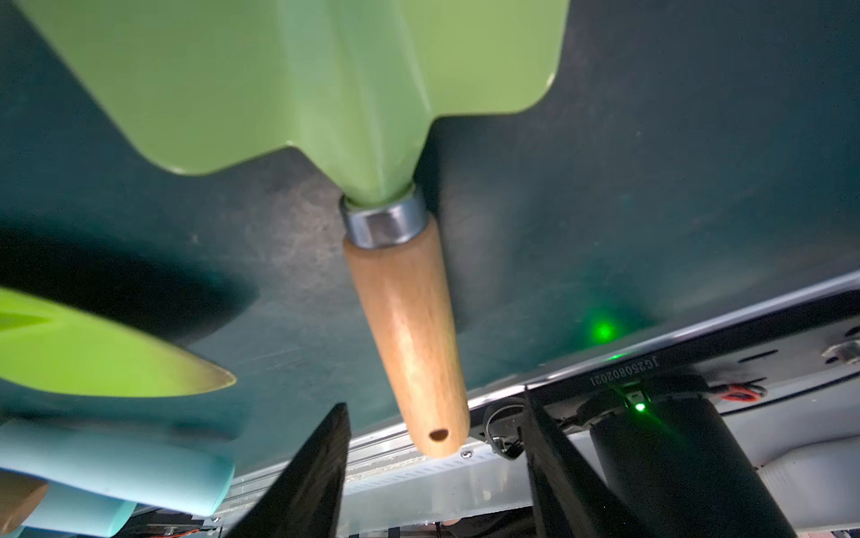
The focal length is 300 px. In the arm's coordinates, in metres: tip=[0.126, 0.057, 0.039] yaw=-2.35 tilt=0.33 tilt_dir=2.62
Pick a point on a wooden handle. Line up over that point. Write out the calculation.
Wooden handle: pixel (398, 275)
Going straight down, the gripper lands at: (445, 420)
Gap right in the image ≈ -0.012 m
Gap up in the image ≈ 0.049 m
Image right, in the arm's axes = (cos(yaw), sin(yaw)) = (cos(-2.35), sin(-2.35)) = (-0.703, -0.711)
Image up, in the arm's axes = (-sin(yaw), cos(yaw)) = (0.711, -0.703)
Move = gap right × image right + gap up × image up = -0.012 × (-0.703, -0.711) + 0.049 × (0.711, -0.703) = (0.043, -0.026) m
Target = tip + move = (0.126, 0.057) + (0.043, -0.026) = (0.169, 0.031) m
Length of the move = √(0.043² + (-0.026)²) = 0.050 m
Lined up before moving (within 0.02 m)? 0.050 ≥ 0.02, so no
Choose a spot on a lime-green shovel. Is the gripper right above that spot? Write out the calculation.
Lime-green shovel: pixel (383, 57)
Going straight down, the gripper lands at: (445, 420)
Gap right in the image ≈ -0.011 m
Gap up in the image ≈ 0.088 m
Image right, in the arm's axes = (cos(yaw), sin(yaw)) = (cos(-2.35), sin(-2.35)) = (-0.703, -0.711)
Image up, in the arm's axes = (-sin(yaw), cos(yaw)) = (0.711, -0.703)
Move = gap right × image right + gap up × image up = -0.011 × (-0.703, -0.711) + 0.088 × (0.711, -0.703) = (0.070, -0.054) m
Target = tip + move = (0.126, 0.057) + (0.070, -0.054) = (0.196, 0.003) m
Length of the move = √(0.070² + (-0.054)²) = 0.088 m
Lined up (within 0.02 m)? 0.088 ≥ 0.02, so no
